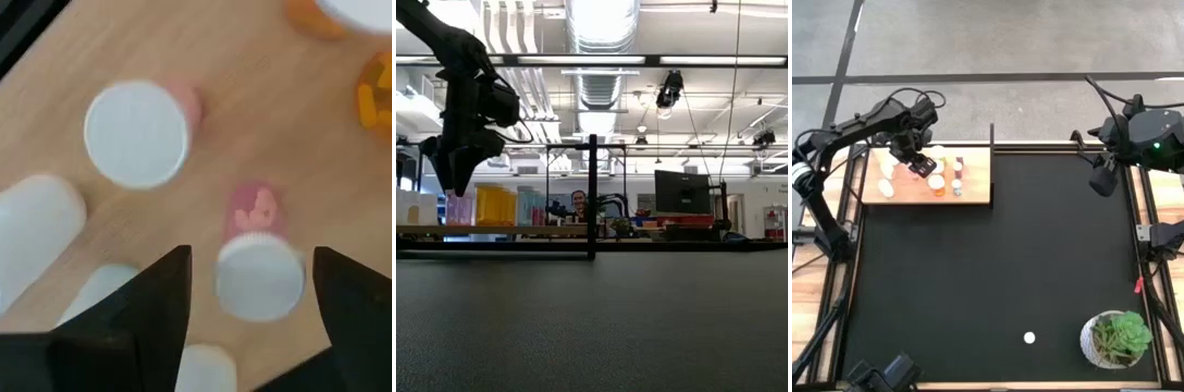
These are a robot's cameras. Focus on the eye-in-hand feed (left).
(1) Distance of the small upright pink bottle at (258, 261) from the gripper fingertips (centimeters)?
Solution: 0.9 cm.
